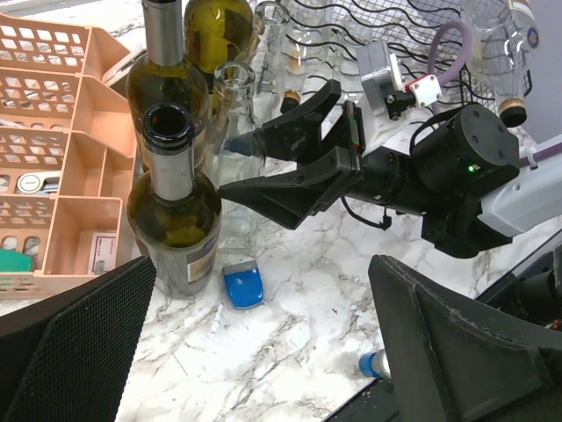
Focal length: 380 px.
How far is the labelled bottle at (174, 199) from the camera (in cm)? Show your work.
Real size: about 6.6 cm
Edge pixels: (128, 216), (212, 186)
Size in pixels = sqrt((212 - 128)^2 + (216 - 186)^2) = 89 px
Depth = focal length * real size / size in pixels = 380 * 6.6 / 89 = 28.2 cm
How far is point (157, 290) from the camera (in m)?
0.448
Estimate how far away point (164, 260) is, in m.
0.315
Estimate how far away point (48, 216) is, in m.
0.418
